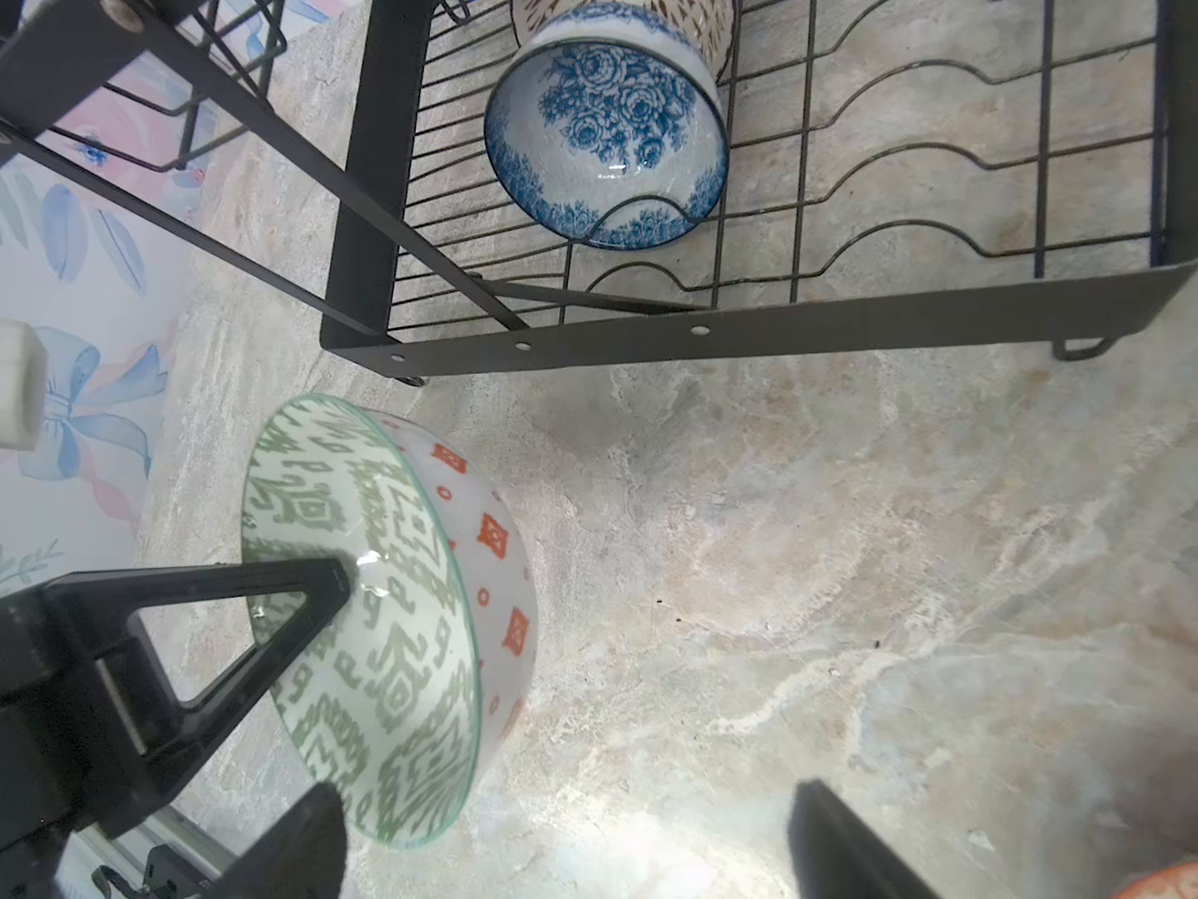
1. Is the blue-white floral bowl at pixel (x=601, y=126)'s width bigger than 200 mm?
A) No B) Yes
A)
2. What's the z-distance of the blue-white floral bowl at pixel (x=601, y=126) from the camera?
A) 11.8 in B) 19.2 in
A)
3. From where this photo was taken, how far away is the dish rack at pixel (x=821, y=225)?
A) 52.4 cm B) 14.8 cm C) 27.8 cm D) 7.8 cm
C)
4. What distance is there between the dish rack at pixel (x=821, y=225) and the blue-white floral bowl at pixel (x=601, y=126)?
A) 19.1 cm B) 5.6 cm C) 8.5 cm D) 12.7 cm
D)
